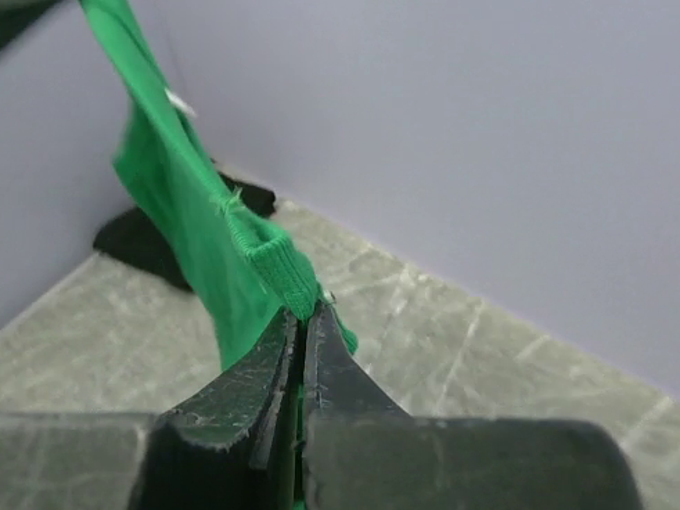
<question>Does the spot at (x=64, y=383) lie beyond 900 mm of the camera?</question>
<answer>no</answer>
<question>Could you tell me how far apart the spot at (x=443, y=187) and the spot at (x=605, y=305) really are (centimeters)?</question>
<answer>23.0</answer>
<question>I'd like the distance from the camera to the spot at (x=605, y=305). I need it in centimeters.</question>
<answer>62.9</answer>
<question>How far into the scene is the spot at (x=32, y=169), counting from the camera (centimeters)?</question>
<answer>76.1</answer>
